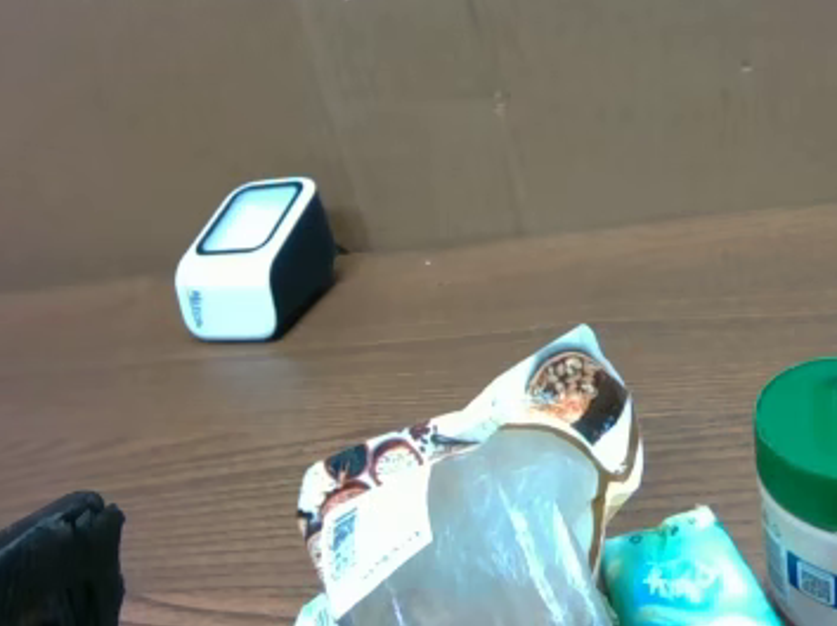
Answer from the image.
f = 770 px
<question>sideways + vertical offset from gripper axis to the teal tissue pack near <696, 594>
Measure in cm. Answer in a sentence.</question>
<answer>Lining up the fingers on the teal tissue pack near <696, 594> means moving them 5.9 cm right and 14.6 cm down.</answer>
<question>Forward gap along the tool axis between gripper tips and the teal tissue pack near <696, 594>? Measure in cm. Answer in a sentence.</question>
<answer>The along-axis distance from the fingertips to the teal tissue pack near <696, 594> works out to 12.1 cm.</answer>
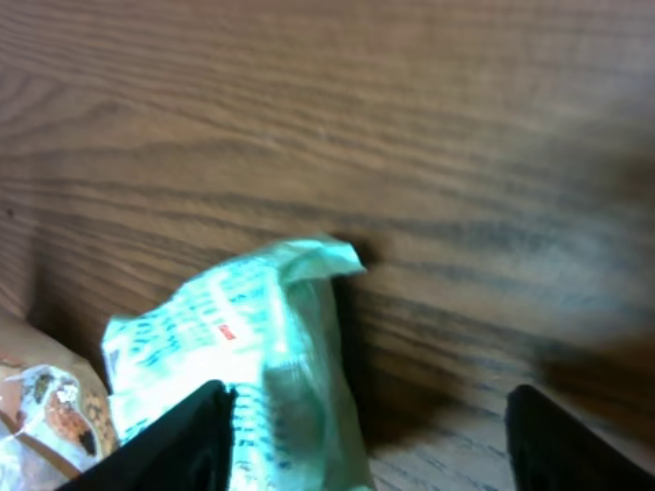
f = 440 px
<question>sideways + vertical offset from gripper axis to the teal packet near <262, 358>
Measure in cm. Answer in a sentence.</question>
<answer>Lining up the fingers on the teal packet near <262, 358> means moving them 2.6 cm left and 0.7 cm up.</answer>
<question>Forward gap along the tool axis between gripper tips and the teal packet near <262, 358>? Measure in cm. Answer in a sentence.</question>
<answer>The along-axis distance from the fingertips to the teal packet near <262, 358> works out to 0.7 cm.</answer>
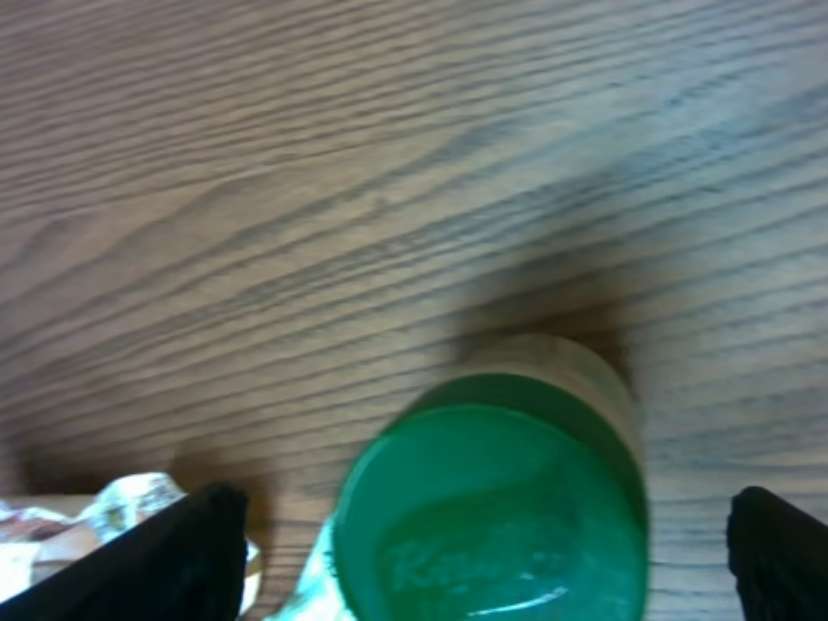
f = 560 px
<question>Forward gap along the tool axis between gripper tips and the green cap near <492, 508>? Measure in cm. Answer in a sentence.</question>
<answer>The along-axis distance from the fingertips to the green cap near <492, 508> works out to 0.9 cm.</answer>
